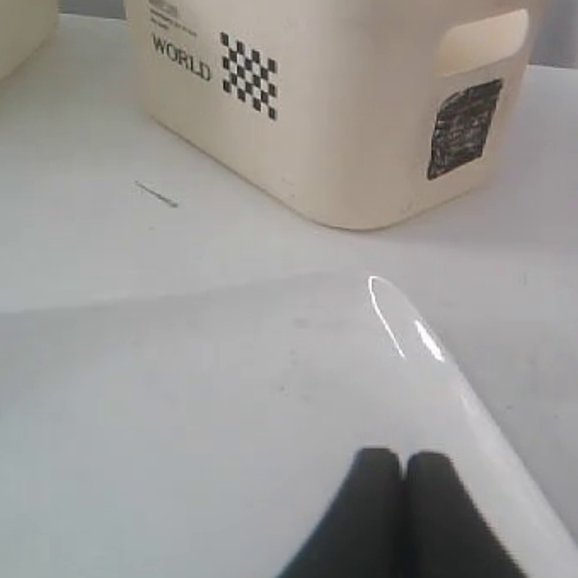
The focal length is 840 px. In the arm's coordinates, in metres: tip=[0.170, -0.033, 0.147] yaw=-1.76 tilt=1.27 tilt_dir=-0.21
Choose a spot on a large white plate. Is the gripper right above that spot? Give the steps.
Large white plate: pixel (116, 471)
Where the gripper would land: below the image
Error right in the image ≈ -0.091 m
Error up in the image ≈ 0.134 m
Image right, in the arm's axes = (cos(yaw), sin(yaw)) = (cos(-1.76), sin(-1.76)) = (-0.188, -0.982)
Image up, in the arm's axes = (-sin(yaw), cos(yaw)) = (0.982, -0.188)
Move = error right × image right + error up × image up = -0.091 × (-0.188, -0.982) + 0.134 × (0.982, -0.188) = (0.149, 0.064) m
Goal = tip + move = (0.170, -0.033) + (0.149, 0.064) = (0.319, 0.031) m
Length of the move = √(0.149² + 0.064²) = 0.162 m
Lined up (within 0.02 m)? 0.162 ≥ 0.02, so no
